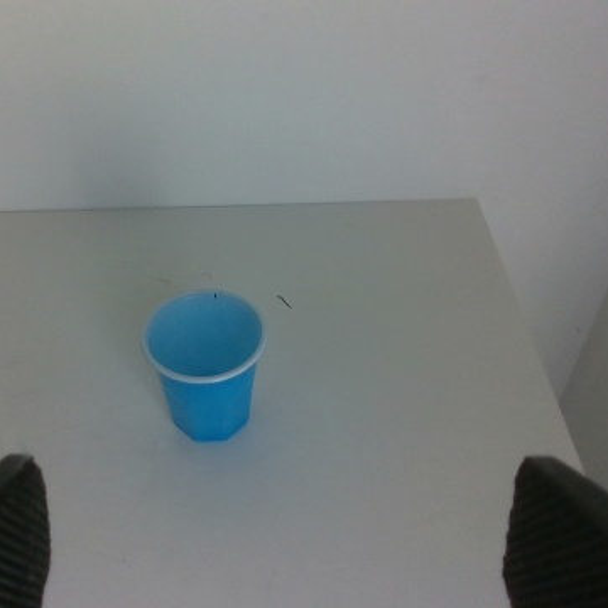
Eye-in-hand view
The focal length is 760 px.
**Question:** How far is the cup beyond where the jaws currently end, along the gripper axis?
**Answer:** ~332 mm

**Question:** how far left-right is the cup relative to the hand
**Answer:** 31 mm left

